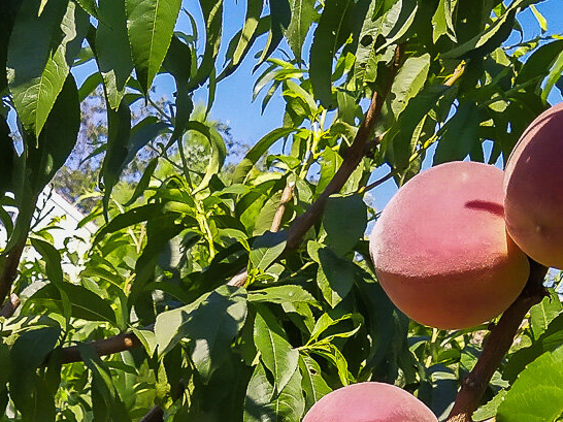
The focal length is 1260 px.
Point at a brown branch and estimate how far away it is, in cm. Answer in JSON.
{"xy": [343, 169], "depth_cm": 72.8}
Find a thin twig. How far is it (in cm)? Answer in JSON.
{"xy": [69, 352], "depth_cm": 69.0}
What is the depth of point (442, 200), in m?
0.482
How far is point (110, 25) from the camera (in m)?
0.503
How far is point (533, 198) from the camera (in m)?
0.446
